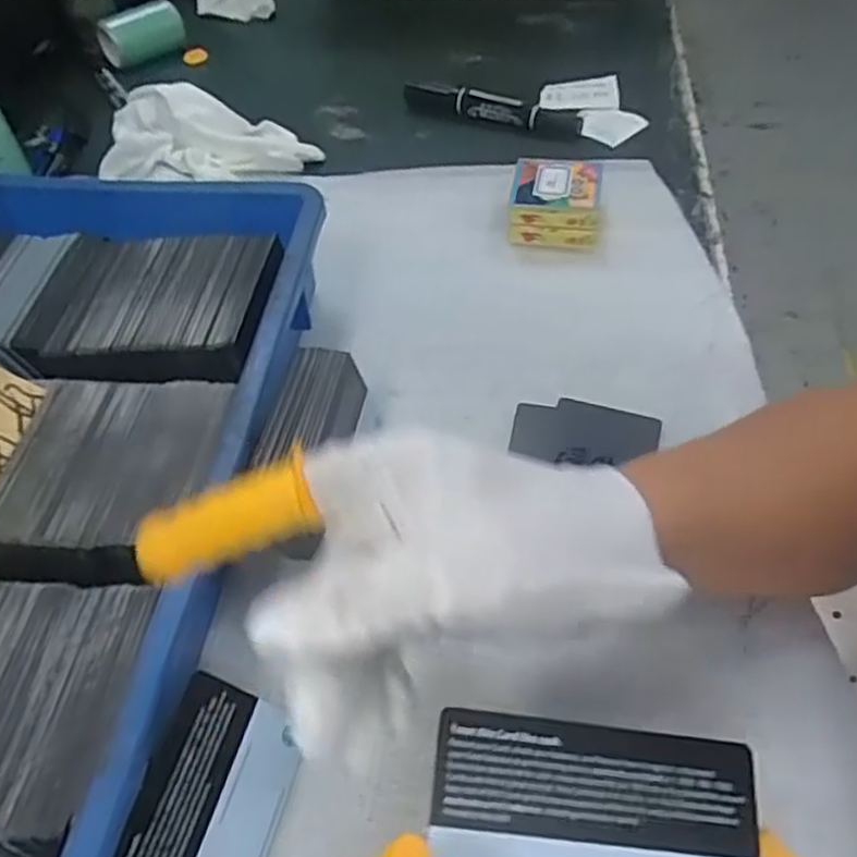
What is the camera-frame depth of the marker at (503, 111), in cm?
58.9
